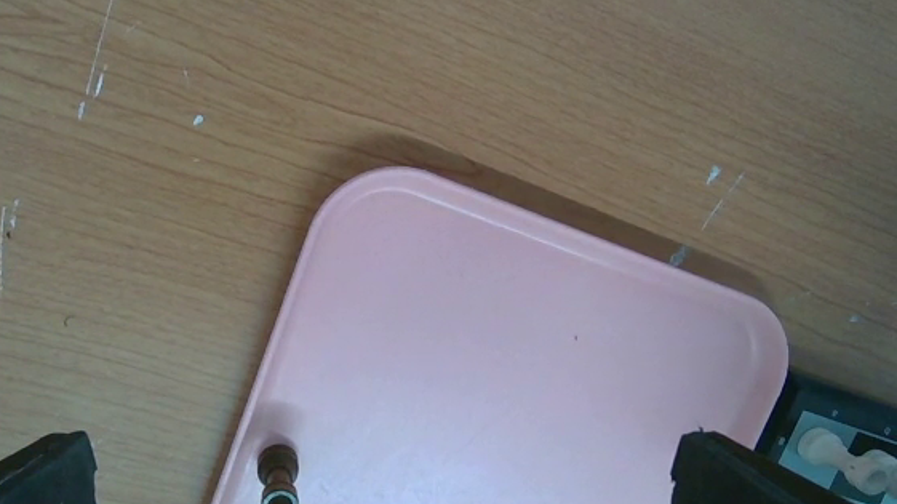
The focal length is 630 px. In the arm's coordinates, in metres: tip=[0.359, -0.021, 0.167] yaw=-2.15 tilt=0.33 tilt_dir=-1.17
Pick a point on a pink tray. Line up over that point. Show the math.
Pink tray: at (486, 375)
Where the gripper would land: (311, 274)
Gap right in the picture ≈ 0.072 m
Gap up in the picture ≈ -0.046 m
Picture right, in the arm's axes = (cos(yaw), sin(yaw)) = (cos(-2.15), sin(-2.15)) = (-0.547, -0.837)
Picture up, in the arm's axes = (-sin(yaw), cos(yaw)) = (0.837, -0.547)
Move = gap right * picture right + gap up * picture up = 0.072 * (-0.547, -0.837) + (-0.046) * (0.837, -0.547) = (-0.078, -0.035) m
New position = tip + move = (0.359, -0.021) + (-0.078, -0.035) = (0.281, -0.056) m
Distance to move = sqrt((-0.078)^2 + (-0.035)^2) = 0.085 m
Lined up already (within 0.02 m)? 0.085 >= 0.02, so no
